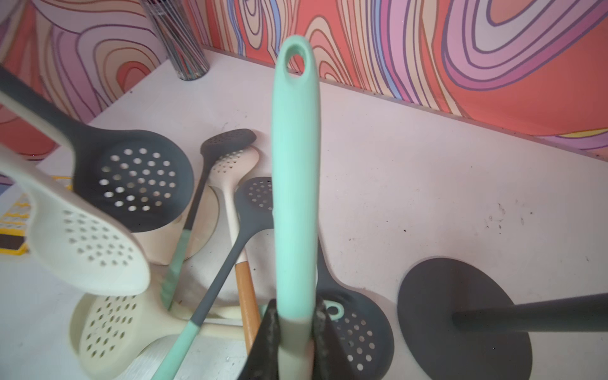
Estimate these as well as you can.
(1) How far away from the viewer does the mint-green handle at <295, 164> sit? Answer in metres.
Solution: The z-distance from the camera to the mint-green handle at <295, 164> is 0.063 metres.
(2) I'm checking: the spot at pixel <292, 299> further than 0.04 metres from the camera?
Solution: Yes
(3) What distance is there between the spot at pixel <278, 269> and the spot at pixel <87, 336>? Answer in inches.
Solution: The distance of the spot at pixel <278, 269> from the spot at pixel <87, 336> is about 12.0 inches.
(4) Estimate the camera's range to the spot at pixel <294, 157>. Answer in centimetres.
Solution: From where the picture was taken, the spot at pixel <294, 157> is about 6.2 centimetres away.
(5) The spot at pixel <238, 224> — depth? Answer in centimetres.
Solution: The distance from the camera to the spot at pixel <238, 224> is 29.2 centimetres.
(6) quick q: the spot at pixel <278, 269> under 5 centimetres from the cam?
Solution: No
